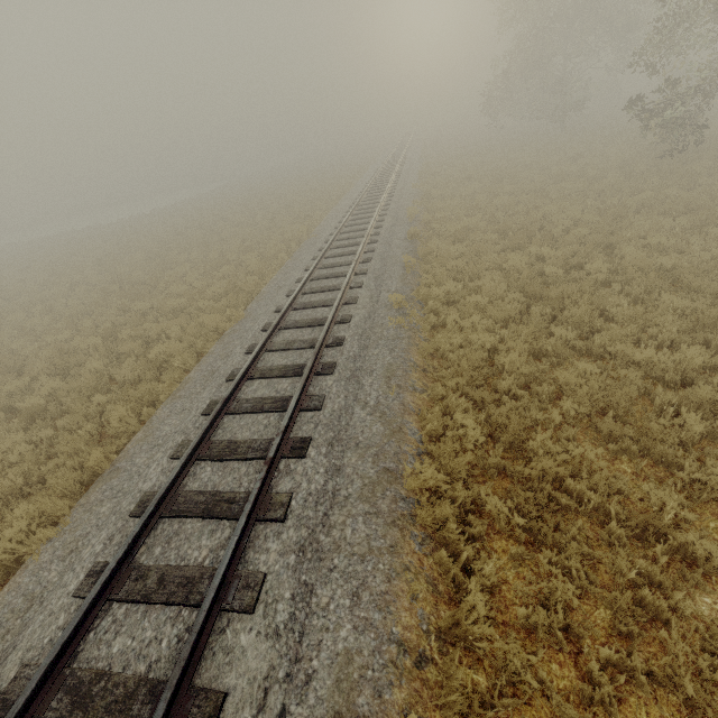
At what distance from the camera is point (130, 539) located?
4793 millimetres

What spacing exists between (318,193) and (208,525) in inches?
1136

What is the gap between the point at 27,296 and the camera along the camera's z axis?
19531 mm

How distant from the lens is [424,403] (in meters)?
6.89

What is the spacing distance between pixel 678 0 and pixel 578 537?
23.7 m

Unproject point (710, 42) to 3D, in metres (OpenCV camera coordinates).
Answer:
(16.24, -14.64, 16.58)

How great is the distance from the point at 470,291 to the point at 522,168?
17.9m

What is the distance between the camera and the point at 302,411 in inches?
262

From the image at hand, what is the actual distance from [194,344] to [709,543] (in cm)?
1135

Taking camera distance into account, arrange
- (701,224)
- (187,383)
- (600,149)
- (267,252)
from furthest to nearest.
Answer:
(600,149)
(267,252)
(701,224)
(187,383)

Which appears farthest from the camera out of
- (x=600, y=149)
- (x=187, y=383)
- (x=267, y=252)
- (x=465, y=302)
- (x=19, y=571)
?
(x=600, y=149)

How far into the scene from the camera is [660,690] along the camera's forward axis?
3396 mm

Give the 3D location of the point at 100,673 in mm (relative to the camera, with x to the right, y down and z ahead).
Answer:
(-2680, 3261, 3721)

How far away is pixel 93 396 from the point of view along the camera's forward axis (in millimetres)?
9789

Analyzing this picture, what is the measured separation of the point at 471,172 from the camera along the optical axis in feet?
77.6

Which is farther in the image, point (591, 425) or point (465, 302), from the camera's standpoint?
point (465, 302)

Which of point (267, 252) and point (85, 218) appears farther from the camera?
point (85, 218)

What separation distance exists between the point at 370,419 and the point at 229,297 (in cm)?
952

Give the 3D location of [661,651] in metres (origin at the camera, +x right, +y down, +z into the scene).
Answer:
(3.04, 2.94, 3.62)

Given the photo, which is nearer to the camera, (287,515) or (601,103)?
(287,515)

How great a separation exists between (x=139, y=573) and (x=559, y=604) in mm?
4923

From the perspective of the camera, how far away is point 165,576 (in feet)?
14.6
